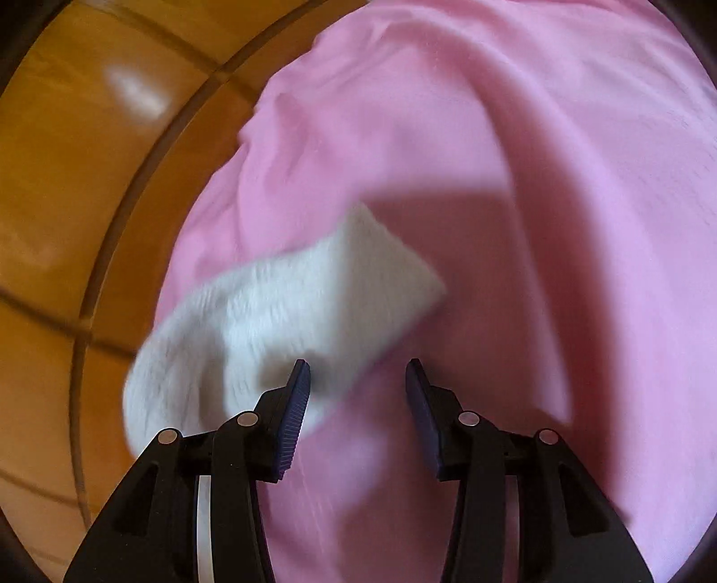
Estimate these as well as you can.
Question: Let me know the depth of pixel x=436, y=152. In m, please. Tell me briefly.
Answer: 0.136 metres from the camera.

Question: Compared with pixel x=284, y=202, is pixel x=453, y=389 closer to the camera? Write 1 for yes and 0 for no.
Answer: 1

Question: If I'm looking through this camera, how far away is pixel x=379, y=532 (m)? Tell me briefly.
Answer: Estimated at 0.097 metres.

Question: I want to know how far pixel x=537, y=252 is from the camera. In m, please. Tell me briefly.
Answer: 0.099 metres from the camera.

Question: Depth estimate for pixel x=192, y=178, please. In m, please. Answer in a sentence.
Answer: That's 0.276 metres.

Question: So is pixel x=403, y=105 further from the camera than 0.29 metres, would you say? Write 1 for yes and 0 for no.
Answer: 0

